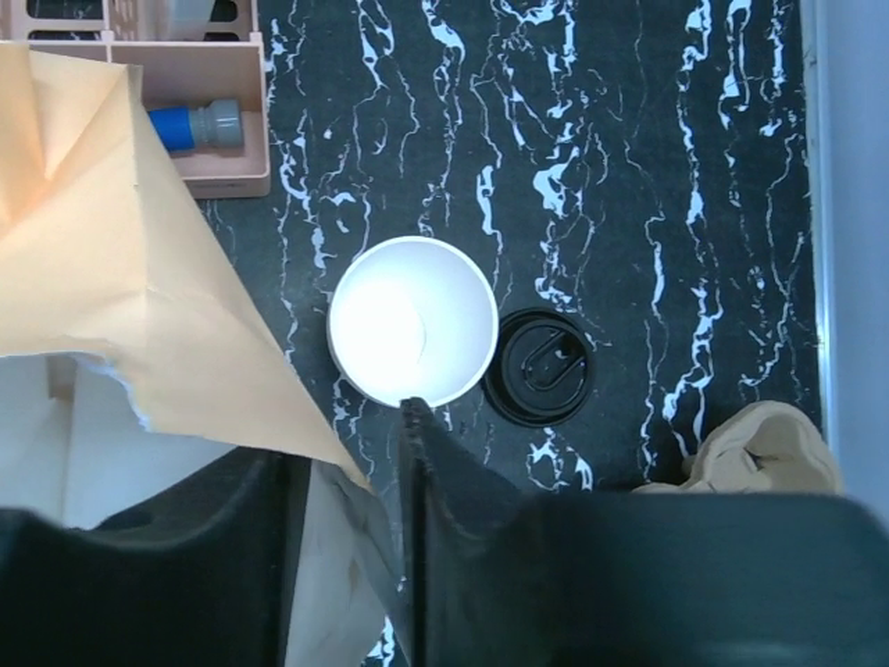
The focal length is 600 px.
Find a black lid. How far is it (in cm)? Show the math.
Pixel: (541, 374)
Opposite edges: (525, 424), (558, 315)
Size in pixels = √((558 − 525)² + (424 − 315)²) = 114 px
True size ≈ 8.3 cm
Depth = focal length × true size / size in pixels = 600 × 8.3 / 114 = 43.7 cm
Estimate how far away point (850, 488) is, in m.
0.518
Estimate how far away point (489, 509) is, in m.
0.080
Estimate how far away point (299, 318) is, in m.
0.425
